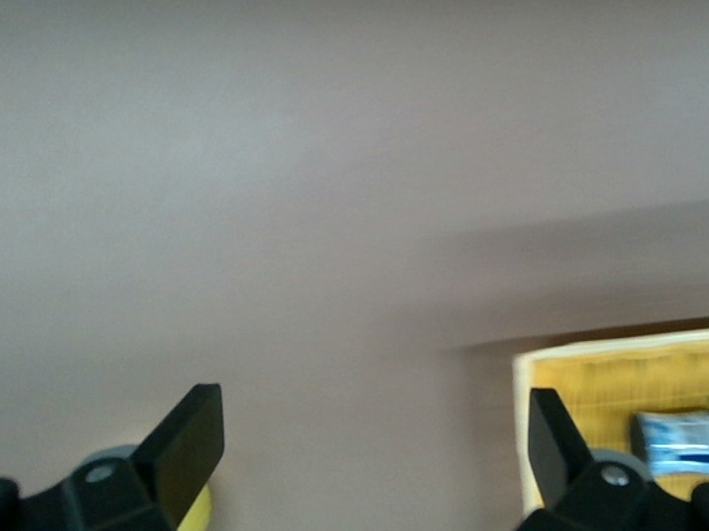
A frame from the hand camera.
**Question:** Where's the yellow basket seen at (671, 372) relative to the claw, left or right?
**Answer:** right

**Question:** What distance is the yellow basket seen at (671, 372) from the camera at in cm? Roughly is fine.
**Answer:** 43 cm

